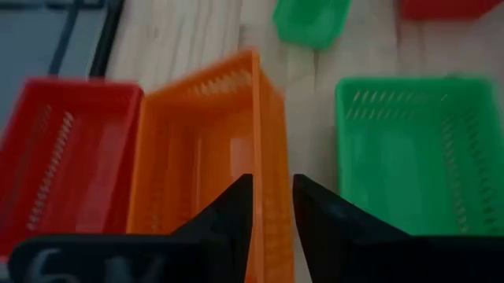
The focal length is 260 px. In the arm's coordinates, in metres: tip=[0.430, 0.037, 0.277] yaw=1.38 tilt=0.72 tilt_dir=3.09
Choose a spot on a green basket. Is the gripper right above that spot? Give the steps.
Green basket: at (420, 141)
Going straight down, the gripper lands at: (284, 224)
Gap right in the picture ~ 0.131 m
Gap up in the picture ~ 0.065 m
Picture right, in the arm's axes = (cos(yaw), sin(yaw)) = (cos(1.38), sin(1.38)) = (0.190, 0.982)
Picture up, in the arm's axes = (-sin(yaw), cos(yaw)) = (-0.982, 0.190)
Move = gap right * picture right + gap up * picture up = 0.131 * (0.190, 0.982) + 0.065 * (-0.982, 0.190) = (-0.039, 0.141) m
Goal = tip + move = (0.430, 0.037) + (-0.039, 0.141) = (0.391, 0.178) m
Distance to move = sqrt((-0.039)**2 + 0.141**2) = 0.146 m
Lined up (within 0.02 m)? 0.146 >= 0.02, so no
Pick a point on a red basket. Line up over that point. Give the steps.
Red basket: at (67, 152)
Going straight down, the gripper lands at: (284, 224)
Gap right in the picture ~ -0.218 m
Gap up in the picture ~ 0.062 m
Picture right, in the arm's axes = (cos(yaw), sin(yaw)) = (cos(1.38), sin(1.38)) = (0.190, 0.982)
Picture up, in the arm's axes = (-sin(yaw), cos(yaw)) = (-0.982, 0.190)
Move = gap right * picture right + gap up * picture up = -0.218 * (0.190, 0.982) + 0.062 * (-0.982, 0.190) = (-0.102, -0.202) m
Goal = tip + move = (0.430, 0.037) + (-0.102, -0.202) = (0.328, -0.165) m
Distance to move = sqrt((-0.102)**2 + (-0.202)**2) = 0.226 m
Lined up before moving (within 0.02 m)? 0.226 >= 0.02, so no
